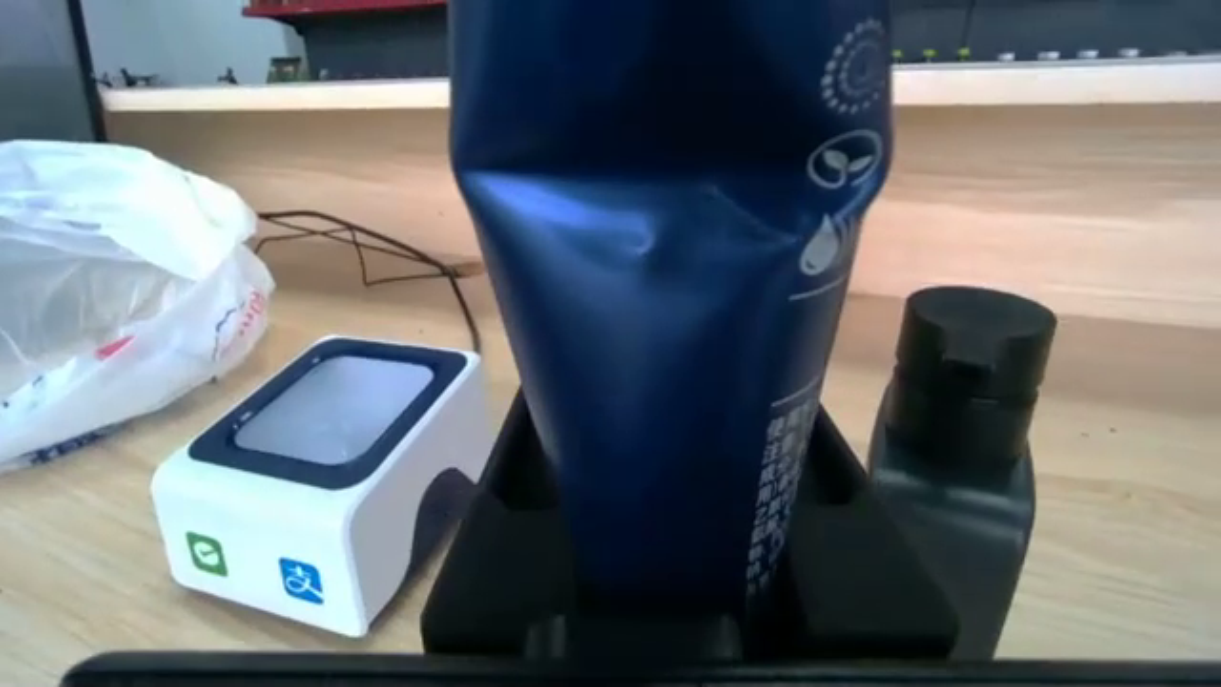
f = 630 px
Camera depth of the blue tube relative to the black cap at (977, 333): closer.
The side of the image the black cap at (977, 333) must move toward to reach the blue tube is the left.
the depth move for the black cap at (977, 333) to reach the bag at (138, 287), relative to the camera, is farther
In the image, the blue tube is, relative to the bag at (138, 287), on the right.
